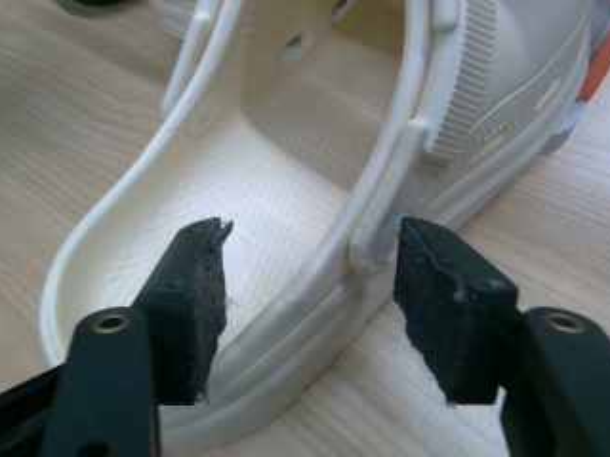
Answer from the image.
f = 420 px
Let me know the depth of the surface at [71, 164]. Answer in centimeters.
21.5
Let me know the depth of the surface at [121, 185]. Answer in centimeters.
13.6
Let me know the depth of the surface at [244, 143]. Answer in centimeters.
15.9
Let me know the depth of the surface at [174, 263]. Answer in centimeters.
7.9
Let me know the depth of the surface at [536, 237]. Answer in centimeters.
16.8
Let me know the depth of the surface at [283, 221]. Answer in centimeters.
14.5
I need the actual distance from the surface at [71, 164] to the surface at [365, 275], not the on-screen one. Answer in centimeters.
18.9
Say the depth of the surface at [365, 275]. Answer in centimeters.
9.6
